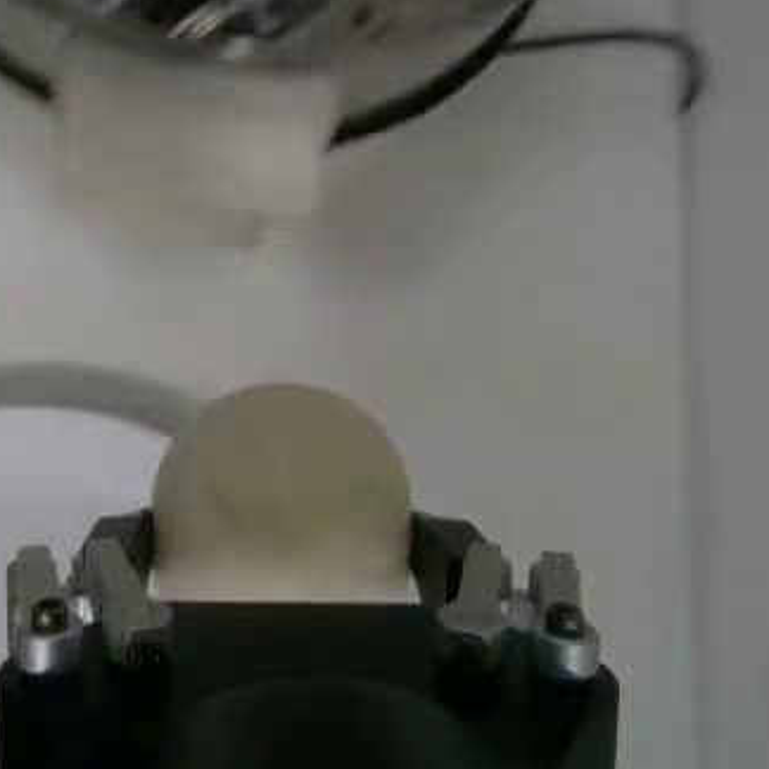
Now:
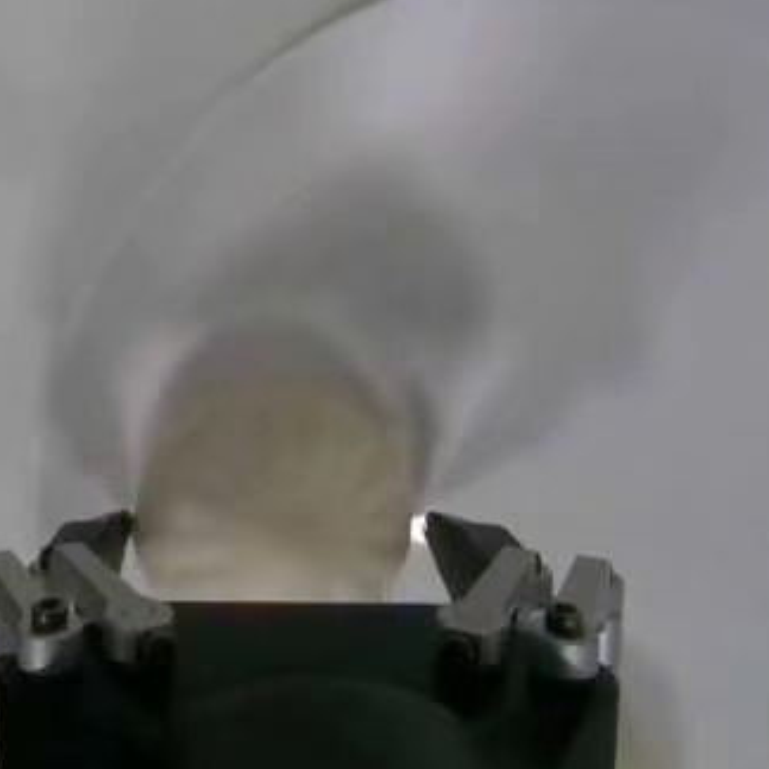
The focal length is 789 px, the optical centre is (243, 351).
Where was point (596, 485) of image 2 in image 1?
hidden
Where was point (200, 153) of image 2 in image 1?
out of view
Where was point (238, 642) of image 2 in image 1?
on the gripper
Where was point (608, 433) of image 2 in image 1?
hidden
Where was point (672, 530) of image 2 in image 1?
hidden
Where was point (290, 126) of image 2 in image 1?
out of view
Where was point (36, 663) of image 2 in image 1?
on the gripper
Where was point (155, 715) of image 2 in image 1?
on the gripper
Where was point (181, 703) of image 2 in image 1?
on the gripper
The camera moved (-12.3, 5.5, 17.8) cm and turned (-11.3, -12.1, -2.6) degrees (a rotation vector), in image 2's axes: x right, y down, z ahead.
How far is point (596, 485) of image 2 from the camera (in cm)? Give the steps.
Match in image 1: hidden, so can't triangulate
Depth by eye ≈ 24.8 cm
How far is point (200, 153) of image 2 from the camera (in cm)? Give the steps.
Match in image 1: out of view, so can't triangulate
Depth by eye ≈ 23.0 cm
